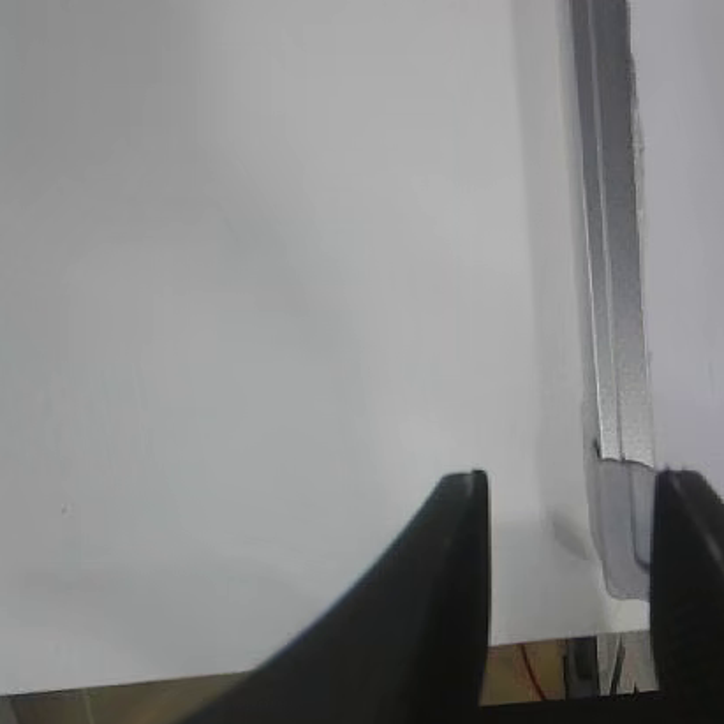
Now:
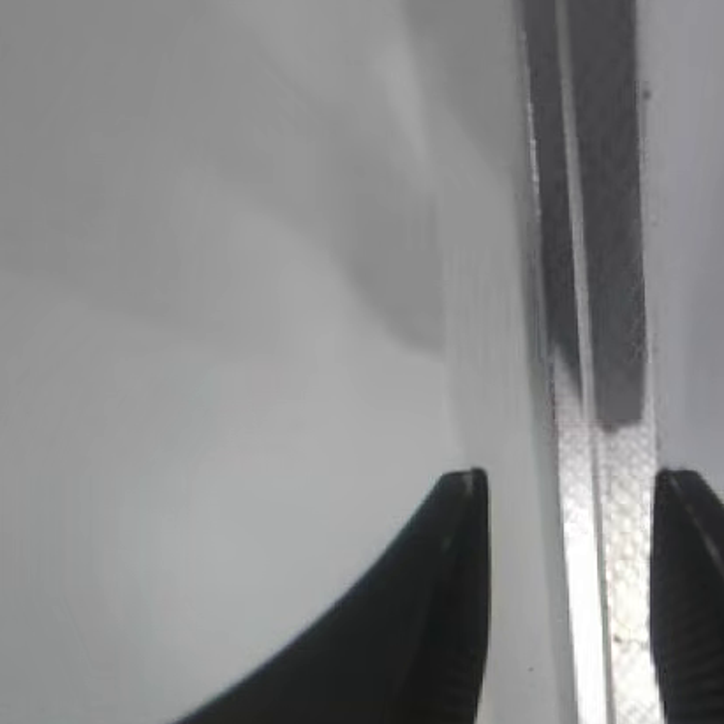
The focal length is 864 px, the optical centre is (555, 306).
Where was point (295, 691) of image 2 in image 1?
on the gripper
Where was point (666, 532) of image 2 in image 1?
on the gripper
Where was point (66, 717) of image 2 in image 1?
out of view
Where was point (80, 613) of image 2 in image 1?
out of view
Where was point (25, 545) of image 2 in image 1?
out of view
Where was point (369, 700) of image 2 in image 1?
on the gripper
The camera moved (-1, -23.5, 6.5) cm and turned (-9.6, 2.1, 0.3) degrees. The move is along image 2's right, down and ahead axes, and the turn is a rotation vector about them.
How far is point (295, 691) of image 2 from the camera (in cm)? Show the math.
Same point in image 1: it moves with the camera, so can't triangulate
Estimated depth ≈ 6.9 cm
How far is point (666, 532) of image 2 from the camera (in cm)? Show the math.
Same point in image 1: it moves with the camera, so can't triangulate
Estimated depth ≈ 10.5 cm
